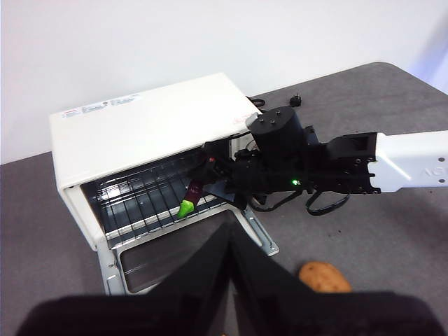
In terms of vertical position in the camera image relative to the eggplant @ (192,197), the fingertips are further down.
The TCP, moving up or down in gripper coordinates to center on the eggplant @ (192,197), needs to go 17.3 centimeters down.
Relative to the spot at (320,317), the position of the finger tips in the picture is higher.
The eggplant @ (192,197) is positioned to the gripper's left.
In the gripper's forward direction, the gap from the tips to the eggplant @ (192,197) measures 40.3 centimeters.
